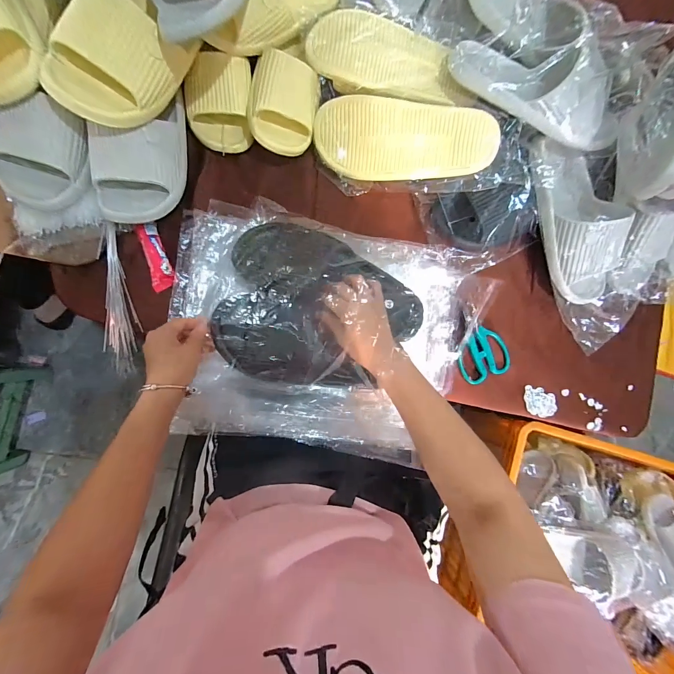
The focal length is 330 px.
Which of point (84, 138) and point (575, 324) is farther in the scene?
point (575, 324)

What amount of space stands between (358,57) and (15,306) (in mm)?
1159

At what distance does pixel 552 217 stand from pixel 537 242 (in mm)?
45

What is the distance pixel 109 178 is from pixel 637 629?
4.428 ft

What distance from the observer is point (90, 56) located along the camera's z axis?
1.176 feet

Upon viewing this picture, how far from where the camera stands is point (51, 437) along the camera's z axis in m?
0.946

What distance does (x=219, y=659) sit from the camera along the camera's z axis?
17.4cm

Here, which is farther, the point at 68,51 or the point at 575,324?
the point at 575,324

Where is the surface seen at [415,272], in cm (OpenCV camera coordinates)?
(12.4, -10.1, 51.2)

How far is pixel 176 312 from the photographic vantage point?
18.50 inches

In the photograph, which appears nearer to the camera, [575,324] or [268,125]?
[268,125]

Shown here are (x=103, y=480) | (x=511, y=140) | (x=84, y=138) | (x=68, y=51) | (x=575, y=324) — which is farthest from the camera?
(x=575, y=324)

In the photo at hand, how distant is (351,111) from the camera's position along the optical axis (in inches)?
19.10

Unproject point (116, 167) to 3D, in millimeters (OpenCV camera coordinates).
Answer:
(-289, -221, 428)

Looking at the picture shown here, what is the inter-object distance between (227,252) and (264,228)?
2.55 inches

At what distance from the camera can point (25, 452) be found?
0.920 metres

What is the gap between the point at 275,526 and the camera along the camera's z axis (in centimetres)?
31.3

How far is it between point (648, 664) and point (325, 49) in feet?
4.535

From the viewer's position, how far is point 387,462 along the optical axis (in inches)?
18.45

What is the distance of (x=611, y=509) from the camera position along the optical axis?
0.787m

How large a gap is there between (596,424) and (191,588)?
2.096 feet

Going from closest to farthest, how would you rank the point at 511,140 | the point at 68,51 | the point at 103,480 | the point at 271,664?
1. the point at 271,664
2. the point at 103,480
3. the point at 68,51
4. the point at 511,140

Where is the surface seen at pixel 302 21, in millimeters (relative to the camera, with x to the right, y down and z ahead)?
(-51, -468, 485)
